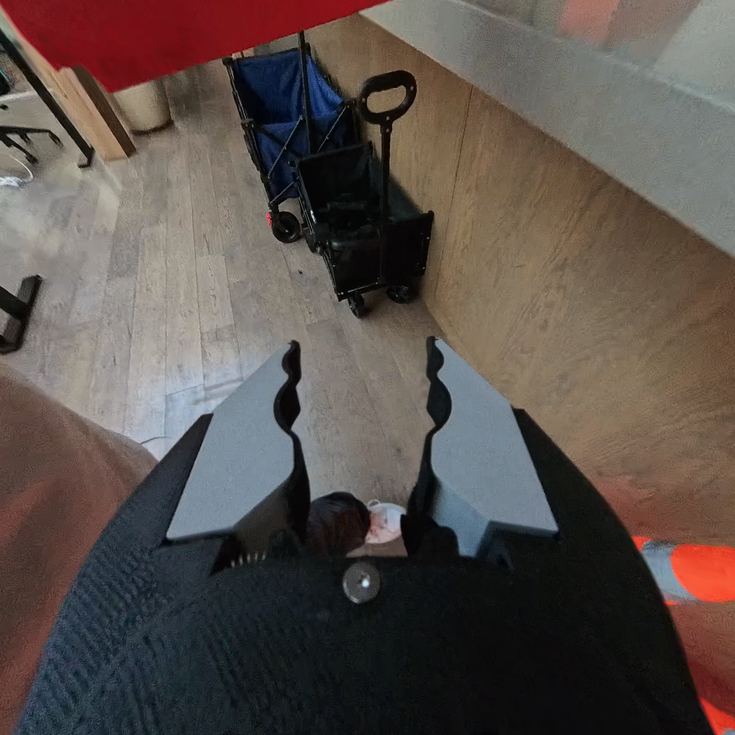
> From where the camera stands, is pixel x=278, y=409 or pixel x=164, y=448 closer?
Pixel x=278, y=409
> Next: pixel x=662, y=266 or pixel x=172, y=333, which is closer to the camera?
Pixel x=662, y=266
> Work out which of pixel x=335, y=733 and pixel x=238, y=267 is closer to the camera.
Pixel x=335, y=733
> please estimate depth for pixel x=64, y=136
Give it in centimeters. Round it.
About 293 cm
